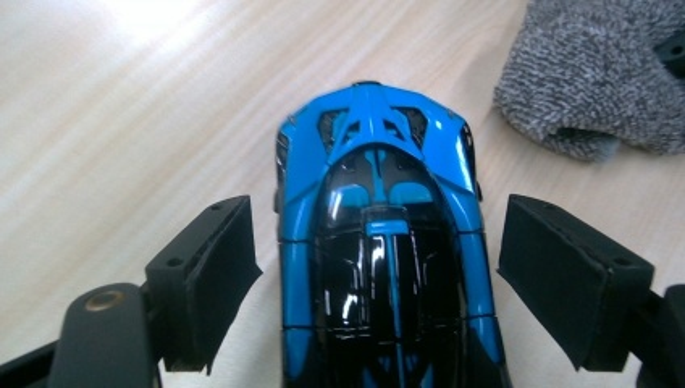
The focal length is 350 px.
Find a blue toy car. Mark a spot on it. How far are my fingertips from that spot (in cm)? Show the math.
Where the fingertips would meet: pixel (372, 217), depth ≈ 11.4 cm
Blue toy car: pixel (391, 320), depth ≈ 8.5 cm
Forward = object depth - fingertip depth = 8.5 - 11.4 = -2.9 cm
Right of the fingertips ≈ 0.2 cm
Down from the fingertips ≈ 2.3 cm
Straight-line distance = √(forward² + right² + down²) = √((-2.9)² + 0.2² + 2.3²) = 3.7 cm
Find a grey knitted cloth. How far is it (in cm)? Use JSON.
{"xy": [588, 92], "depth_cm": 12.6}
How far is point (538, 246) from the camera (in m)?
0.074
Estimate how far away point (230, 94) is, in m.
0.151
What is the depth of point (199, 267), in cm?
6.6
